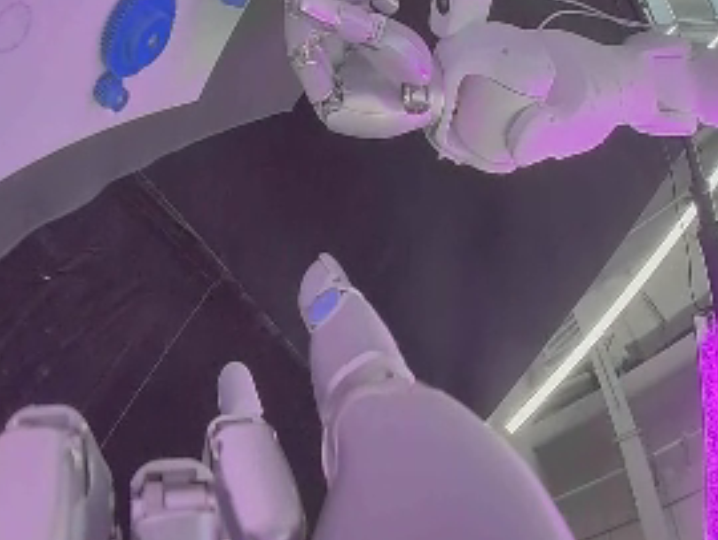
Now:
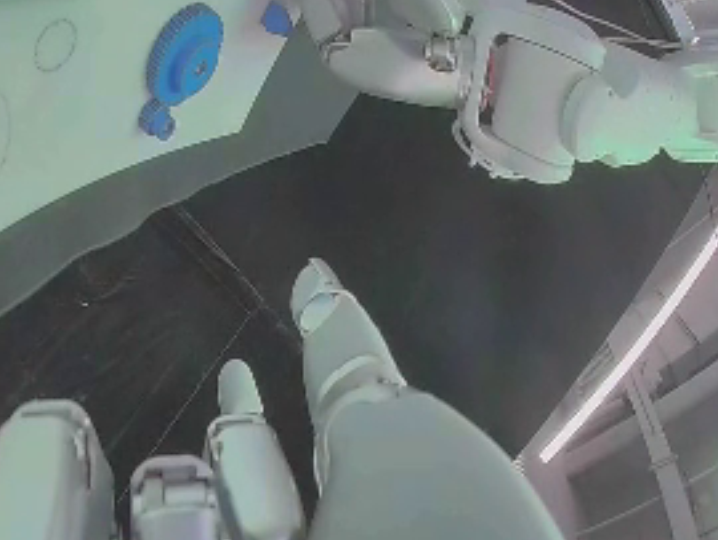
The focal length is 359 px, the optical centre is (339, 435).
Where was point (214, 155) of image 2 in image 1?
[171, 124]
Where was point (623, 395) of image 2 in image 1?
[589, 368]
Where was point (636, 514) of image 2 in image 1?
[600, 485]
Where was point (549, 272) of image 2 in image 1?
[514, 245]
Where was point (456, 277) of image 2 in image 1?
[420, 248]
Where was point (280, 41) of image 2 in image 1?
[237, 12]
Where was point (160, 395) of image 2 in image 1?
[123, 366]
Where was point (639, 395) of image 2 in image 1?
[605, 369]
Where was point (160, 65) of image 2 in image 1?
[114, 39]
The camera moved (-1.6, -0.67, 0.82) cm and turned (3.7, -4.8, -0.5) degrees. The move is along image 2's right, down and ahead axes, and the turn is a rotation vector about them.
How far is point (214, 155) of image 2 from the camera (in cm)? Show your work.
Same point in image 1: (171, 124)
Lens distortion: too large to triangulate
Depth by eye ~ 33.0 cm
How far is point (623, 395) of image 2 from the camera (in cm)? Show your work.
Same point in image 1: (589, 368)
Lens distortion: too large to triangulate
Depth by eye ~ 243.0 cm
